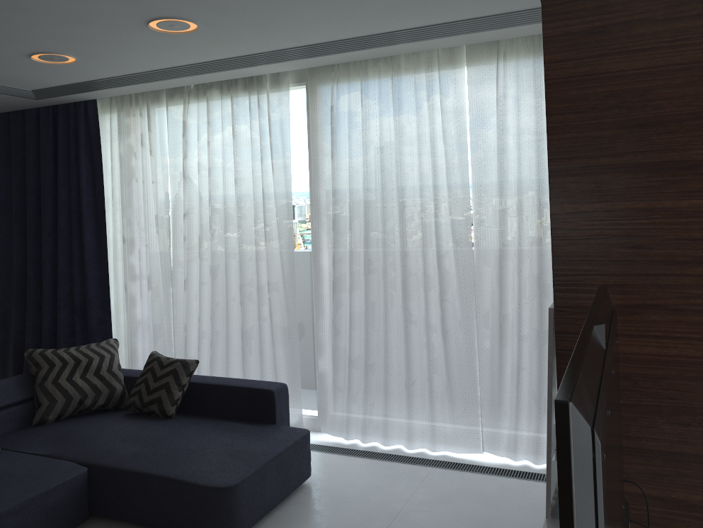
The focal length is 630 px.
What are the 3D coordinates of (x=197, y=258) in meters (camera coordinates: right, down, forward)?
(-1.19, -0.05, 4.86)

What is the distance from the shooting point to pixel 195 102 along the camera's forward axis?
4.75 m

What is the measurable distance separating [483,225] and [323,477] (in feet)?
5.83

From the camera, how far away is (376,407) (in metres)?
4.27

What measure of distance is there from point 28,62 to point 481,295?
10.3ft

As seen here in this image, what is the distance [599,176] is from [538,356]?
197 cm

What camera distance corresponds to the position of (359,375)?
14.2ft

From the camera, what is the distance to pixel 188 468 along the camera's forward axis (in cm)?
322

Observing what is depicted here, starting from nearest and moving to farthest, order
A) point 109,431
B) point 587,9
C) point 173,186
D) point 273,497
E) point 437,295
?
1. point 587,9
2. point 273,497
3. point 109,431
4. point 437,295
5. point 173,186

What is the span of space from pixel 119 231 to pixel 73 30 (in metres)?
2.23

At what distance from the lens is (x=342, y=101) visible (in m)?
4.17

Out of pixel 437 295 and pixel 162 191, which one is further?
pixel 162 191

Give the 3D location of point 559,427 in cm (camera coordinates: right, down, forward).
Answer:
(27, 21, 82)

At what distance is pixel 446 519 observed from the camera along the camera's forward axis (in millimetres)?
3250

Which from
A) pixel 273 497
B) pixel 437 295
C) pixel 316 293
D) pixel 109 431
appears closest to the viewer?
pixel 273 497

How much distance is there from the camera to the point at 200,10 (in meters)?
2.93

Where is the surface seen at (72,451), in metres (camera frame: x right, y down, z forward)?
(-1.51, 1.01, 3.49)

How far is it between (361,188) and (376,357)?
1134 mm

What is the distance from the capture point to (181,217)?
4.88 m

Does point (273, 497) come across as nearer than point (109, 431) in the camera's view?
Yes

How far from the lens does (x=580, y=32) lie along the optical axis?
1.97 metres

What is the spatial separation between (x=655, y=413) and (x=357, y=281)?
2.45 meters

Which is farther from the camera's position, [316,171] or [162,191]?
[162,191]
